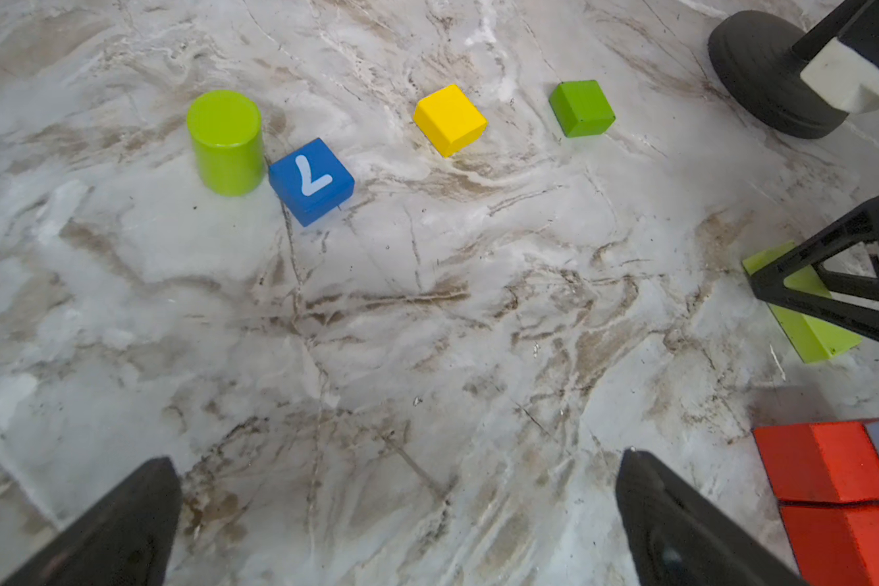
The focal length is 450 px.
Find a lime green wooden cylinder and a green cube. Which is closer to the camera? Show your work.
Lime green wooden cylinder: at (222, 119), depth ≈ 18.8 cm
Green cube: at (578, 103), depth ≈ 27.6 cm
Compare the depths: 18.8 < 27.6
Answer: lime green wooden cylinder
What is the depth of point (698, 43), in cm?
36.0
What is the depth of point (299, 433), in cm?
17.9
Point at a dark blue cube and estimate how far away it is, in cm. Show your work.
Location: (311, 180)
Opposite edges: (282, 200), (339, 161)
Size in the image = √((339 − 282)² + (200 − 161)²) = 69 px
Real size ≈ 3.3 cm
Depth = focal length × real size ÷ size in the image = 450 × 3.3 ÷ 69 = 21.5 cm
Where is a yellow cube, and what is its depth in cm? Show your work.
Location: (451, 122)
Opposite edges: (429, 95), (469, 144)
Size in the image = √((469 − 429)² + (144 − 95)²) = 63 px
Real size ≈ 3.4 cm
Depth = focal length × real size ÷ size in the image = 450 × 3.4 ÷ 63 = 24.3 cm
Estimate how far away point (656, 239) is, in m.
0.263
